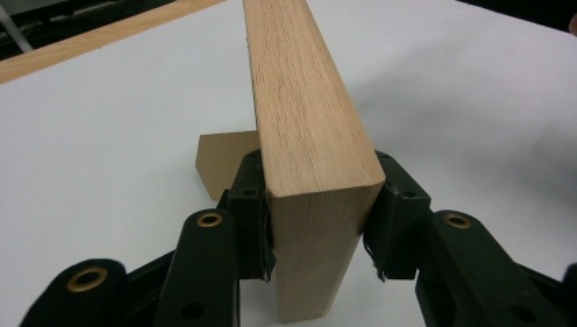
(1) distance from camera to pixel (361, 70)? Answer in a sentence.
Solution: From where the picture was taken, pixel (361, 70) is about 31 cm away.
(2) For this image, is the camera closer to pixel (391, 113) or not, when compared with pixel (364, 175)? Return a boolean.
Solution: false
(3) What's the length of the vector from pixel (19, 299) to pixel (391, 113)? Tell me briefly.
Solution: The straight-line distance between pixel (19, 299) and pixel (391, 113) is 29 cm.
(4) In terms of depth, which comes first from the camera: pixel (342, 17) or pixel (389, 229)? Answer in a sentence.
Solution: Of the two, pixel (342, 17) and pixel (389, 229), the one nearest the camera is pixel (389, 229).
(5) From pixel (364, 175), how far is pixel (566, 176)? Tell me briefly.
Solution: The distance of pixel (364, 175) from pixel (566, 176) is about 25 cm.
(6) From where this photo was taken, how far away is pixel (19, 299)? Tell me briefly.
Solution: Along the camera's viewing axis, pixel (19, 299) is 16 cm out.
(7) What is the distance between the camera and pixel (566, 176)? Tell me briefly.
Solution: Judging by eye, pixel (566, 176) is 22 cm from the camera.
